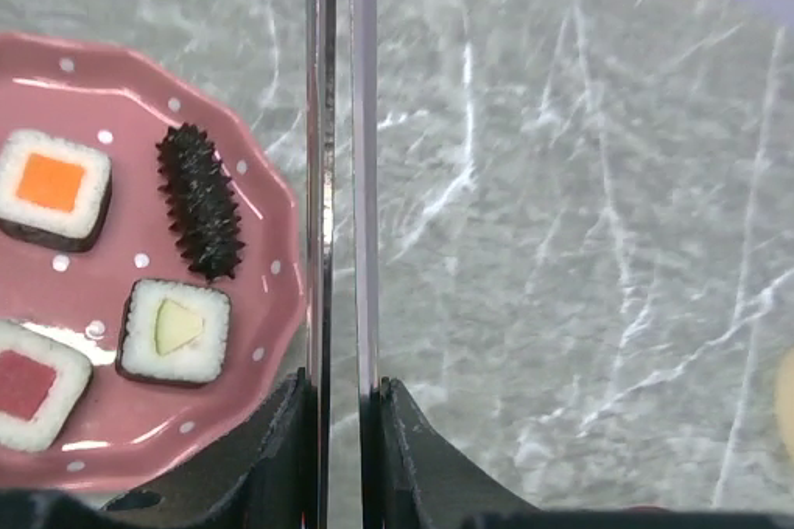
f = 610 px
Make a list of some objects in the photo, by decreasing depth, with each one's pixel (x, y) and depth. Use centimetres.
sushi roll: [203, 212], 26.6 cm
sushi roll: [173, 332], 24.7 cm

